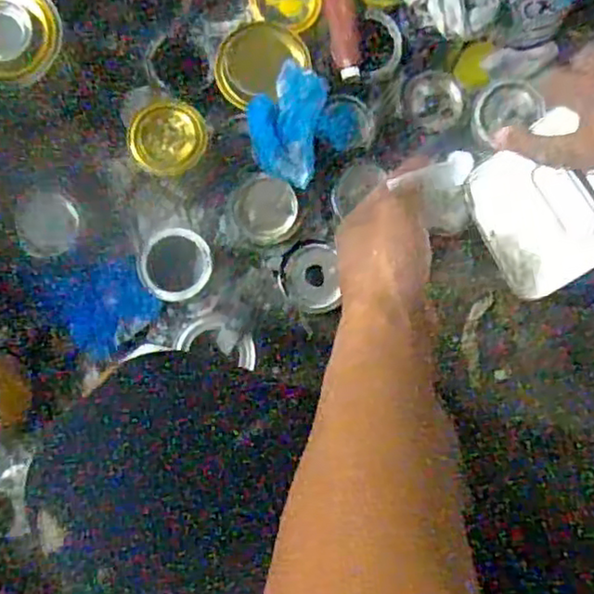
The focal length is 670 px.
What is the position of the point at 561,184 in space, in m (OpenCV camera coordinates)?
(0.174, -0.075, 0.443)

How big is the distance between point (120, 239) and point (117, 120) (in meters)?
0.128

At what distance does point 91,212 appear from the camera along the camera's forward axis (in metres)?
0.704

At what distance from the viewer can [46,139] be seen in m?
0.667

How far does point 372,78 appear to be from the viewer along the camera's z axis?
69.1 cm

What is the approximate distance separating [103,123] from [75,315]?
0.206 m

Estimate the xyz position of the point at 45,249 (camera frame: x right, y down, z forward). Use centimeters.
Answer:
(-26.3, -5.0, 69.5)

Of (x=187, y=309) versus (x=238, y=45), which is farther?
(x=187, y=309)

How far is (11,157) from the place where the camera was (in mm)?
655

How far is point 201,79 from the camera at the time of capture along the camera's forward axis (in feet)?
2.299

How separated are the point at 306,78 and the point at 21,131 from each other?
29.1 centimetres

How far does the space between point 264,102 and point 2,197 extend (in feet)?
0.913

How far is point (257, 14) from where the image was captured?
2.269ft

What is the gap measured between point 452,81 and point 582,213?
302mm

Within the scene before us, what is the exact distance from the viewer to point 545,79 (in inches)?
26.83

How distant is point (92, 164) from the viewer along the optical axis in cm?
69.8

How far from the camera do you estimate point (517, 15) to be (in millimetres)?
659

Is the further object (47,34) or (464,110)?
(464,110)

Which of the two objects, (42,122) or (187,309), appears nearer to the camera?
(42,122)

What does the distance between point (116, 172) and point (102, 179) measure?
0.017 m

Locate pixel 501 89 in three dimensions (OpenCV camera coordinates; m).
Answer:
(0.211, -0.214, 0.688)
